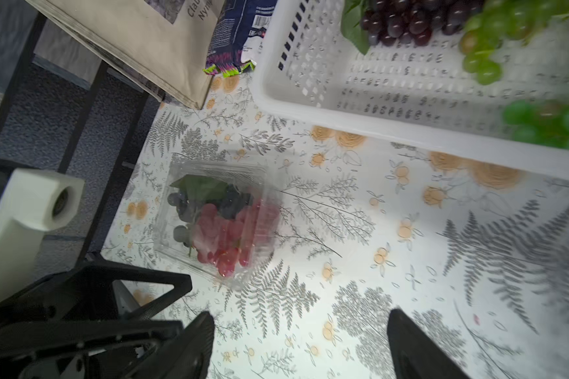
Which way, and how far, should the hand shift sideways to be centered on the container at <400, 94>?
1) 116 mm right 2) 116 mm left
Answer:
1
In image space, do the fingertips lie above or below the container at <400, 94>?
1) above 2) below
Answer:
2
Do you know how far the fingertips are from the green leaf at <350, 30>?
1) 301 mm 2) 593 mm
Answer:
1
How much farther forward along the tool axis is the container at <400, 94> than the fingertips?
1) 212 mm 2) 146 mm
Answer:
1
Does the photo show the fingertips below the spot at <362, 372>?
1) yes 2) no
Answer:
2
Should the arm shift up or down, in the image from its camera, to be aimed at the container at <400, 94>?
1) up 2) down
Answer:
1
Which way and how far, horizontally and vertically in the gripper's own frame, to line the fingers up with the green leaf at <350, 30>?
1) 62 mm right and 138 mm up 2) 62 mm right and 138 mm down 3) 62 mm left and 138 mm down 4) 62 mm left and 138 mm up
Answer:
1
